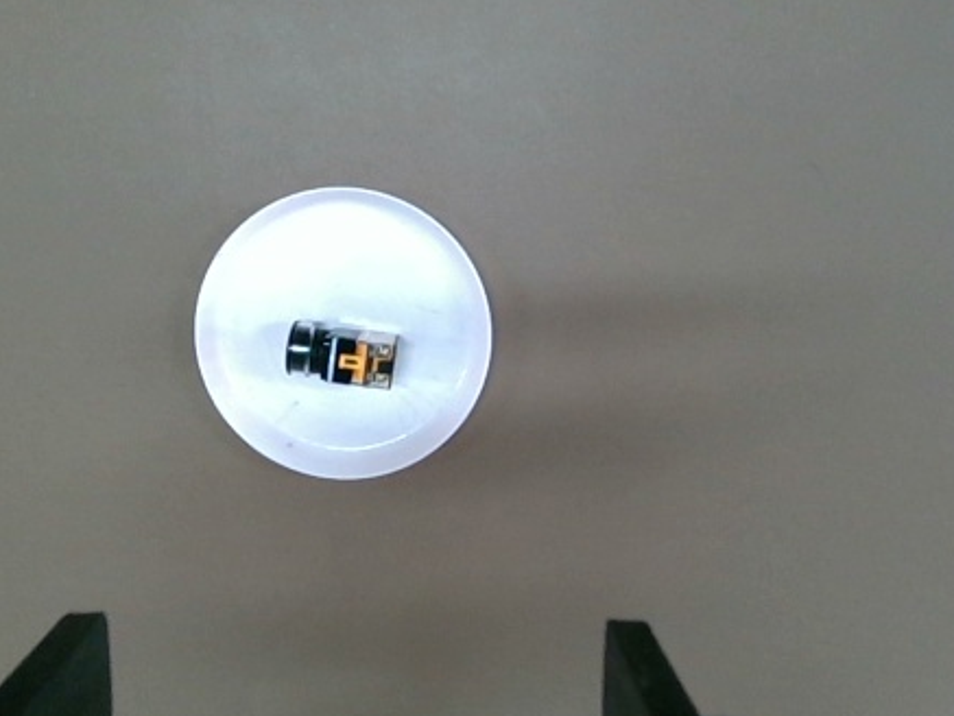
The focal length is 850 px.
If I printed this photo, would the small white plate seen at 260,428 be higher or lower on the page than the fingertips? Higher
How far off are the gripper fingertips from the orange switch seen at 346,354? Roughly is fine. 0.35 m
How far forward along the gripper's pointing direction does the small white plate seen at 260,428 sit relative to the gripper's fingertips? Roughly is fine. 0.38 m
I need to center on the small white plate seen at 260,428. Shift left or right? Left
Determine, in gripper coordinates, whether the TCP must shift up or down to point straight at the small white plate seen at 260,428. Down
